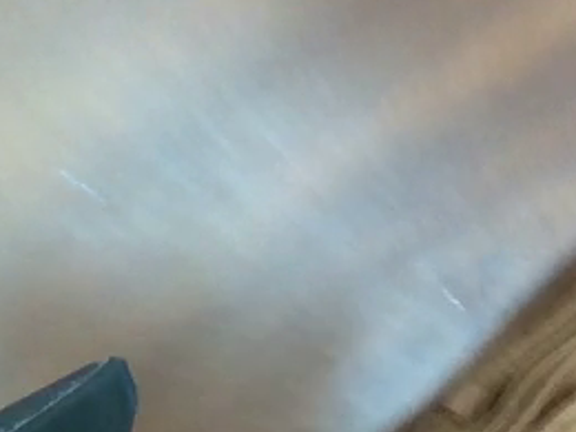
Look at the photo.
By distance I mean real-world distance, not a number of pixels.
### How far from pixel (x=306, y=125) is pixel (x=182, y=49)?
3.5 cm

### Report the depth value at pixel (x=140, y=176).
21.0 cm

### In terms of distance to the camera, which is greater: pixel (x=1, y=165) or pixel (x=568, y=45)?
Pixel (x=568, y=45)

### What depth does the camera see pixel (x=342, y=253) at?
21.8 cm

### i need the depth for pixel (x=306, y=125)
22.0 cm

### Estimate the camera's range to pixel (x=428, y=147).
22.5 cm

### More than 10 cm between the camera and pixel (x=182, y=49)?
Yep

